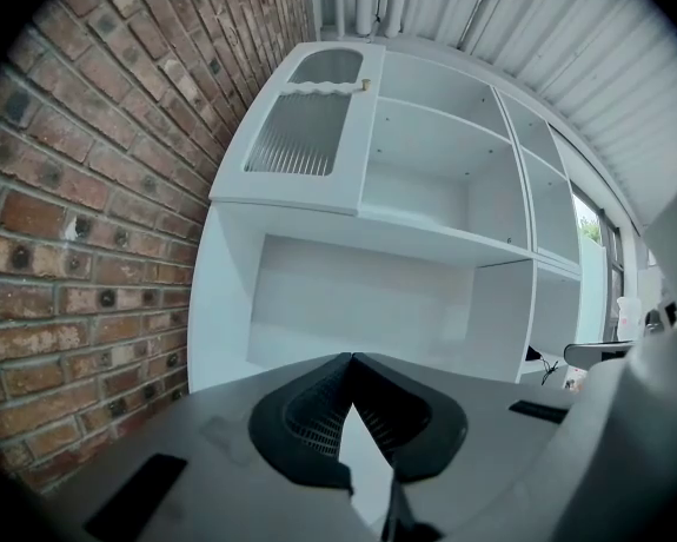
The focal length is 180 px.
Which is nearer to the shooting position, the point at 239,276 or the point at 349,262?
the point at 239,276

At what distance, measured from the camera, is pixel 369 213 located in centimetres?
28.7

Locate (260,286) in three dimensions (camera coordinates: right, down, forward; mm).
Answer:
(-281, 58, 617)

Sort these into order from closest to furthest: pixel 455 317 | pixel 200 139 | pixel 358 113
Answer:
pixel 358 113 < pixel 200 139 < pixel 455 317

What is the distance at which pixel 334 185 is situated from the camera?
27.6cm

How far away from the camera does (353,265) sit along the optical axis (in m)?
0.610

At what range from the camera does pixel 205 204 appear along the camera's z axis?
410 millimetres

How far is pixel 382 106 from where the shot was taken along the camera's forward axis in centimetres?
32.3

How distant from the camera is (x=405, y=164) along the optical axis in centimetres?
52.0

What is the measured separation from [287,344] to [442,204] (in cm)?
72.9

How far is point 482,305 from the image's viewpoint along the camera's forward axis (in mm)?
423

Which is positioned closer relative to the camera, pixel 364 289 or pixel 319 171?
pixel 319 171

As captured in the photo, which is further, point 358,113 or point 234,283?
point 234,283

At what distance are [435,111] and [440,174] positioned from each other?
0.858 feet

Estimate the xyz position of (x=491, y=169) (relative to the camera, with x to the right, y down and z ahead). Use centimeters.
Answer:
(45.5, -30.6, 38.0)

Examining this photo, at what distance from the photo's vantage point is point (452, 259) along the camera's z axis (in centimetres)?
43.7

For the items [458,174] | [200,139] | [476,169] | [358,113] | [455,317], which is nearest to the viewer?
[358,113]

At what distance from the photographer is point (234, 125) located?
1.337 ft

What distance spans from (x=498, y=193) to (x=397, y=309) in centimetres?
48.2

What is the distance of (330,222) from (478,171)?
0.532m

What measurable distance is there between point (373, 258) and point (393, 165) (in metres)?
0.335

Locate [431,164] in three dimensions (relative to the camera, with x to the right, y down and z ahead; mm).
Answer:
(301, -350, 484)

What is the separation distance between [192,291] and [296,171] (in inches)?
11.85
